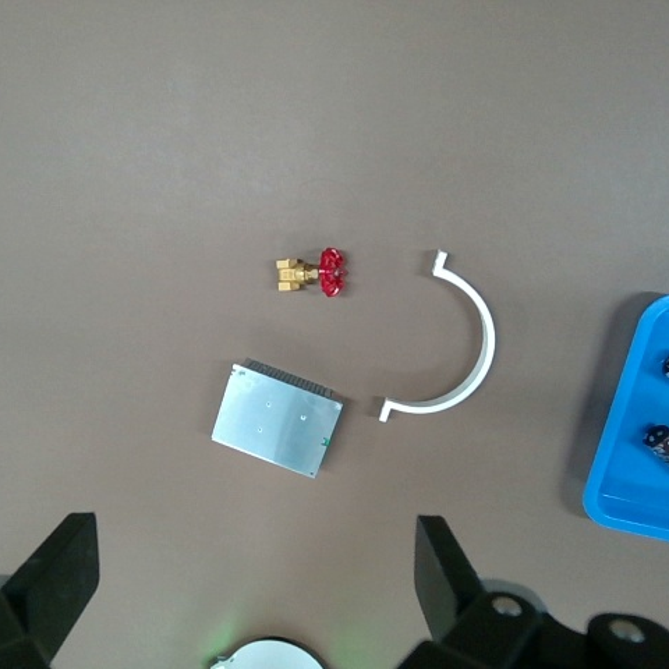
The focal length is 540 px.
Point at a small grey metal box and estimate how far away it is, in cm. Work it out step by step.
Location: (278, 417)
Edge pixels: (224, 396), (331, 437)
Size in the image = √((331 - 224)² + (437 - 396)²) = 115 px
Actual size ≈ 12.9 cm
Depth = focal length × actual size / size in the image = 540 × 12.9 / 115 = 60.6 cm
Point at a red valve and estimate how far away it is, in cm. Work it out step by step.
Location: (333, 272)
Edge pixels: (333, 248), (333, 296)
Size in the image = 296 - 248 = 48 px
Actual size ≈ 5.0 cm
Depth = focal length × actual size / size in the image = 540 × 5.0 / 48 = 56.2 cm
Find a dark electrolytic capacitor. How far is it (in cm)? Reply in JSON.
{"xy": [662, 439], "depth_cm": 56.0}
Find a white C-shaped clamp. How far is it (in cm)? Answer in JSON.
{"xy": [460, 393], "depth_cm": 58.5}
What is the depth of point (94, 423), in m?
0.693
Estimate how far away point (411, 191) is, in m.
0.572
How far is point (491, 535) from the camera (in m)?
0.642
